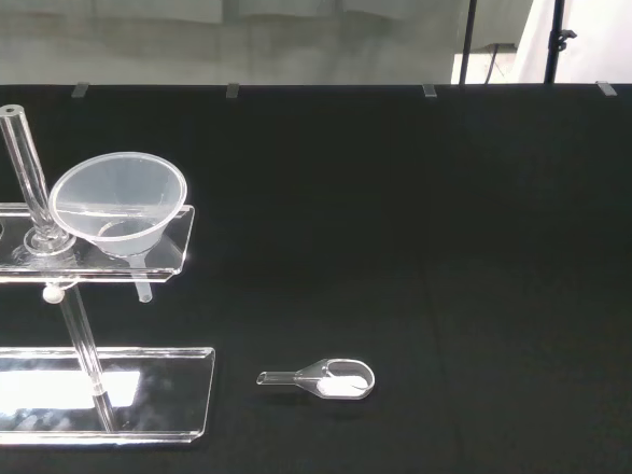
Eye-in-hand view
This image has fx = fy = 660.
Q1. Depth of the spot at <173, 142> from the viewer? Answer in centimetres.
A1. About 91.3 centimetres

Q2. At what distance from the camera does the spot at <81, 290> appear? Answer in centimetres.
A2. About 69.3 centimetres

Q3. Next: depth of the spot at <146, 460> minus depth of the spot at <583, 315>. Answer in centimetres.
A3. About -13.5 centimetres

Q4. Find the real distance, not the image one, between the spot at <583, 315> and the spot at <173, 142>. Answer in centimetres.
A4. About 56.6 centimetres

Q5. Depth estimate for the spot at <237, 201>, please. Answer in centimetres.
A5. About 81.4 centimetres

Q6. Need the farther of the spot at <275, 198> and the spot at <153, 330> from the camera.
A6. The spot at <275, 198>

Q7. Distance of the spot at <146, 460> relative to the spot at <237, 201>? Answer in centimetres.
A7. About 35.5 centimetres

